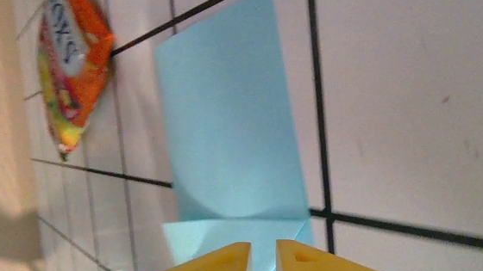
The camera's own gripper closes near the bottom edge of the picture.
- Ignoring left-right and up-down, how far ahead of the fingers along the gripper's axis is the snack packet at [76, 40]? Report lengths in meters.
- 0.198 meters
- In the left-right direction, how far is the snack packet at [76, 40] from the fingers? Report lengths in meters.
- Left: 0.141 meters
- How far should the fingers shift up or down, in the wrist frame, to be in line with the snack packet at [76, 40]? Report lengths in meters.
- Up: 0.021 meters
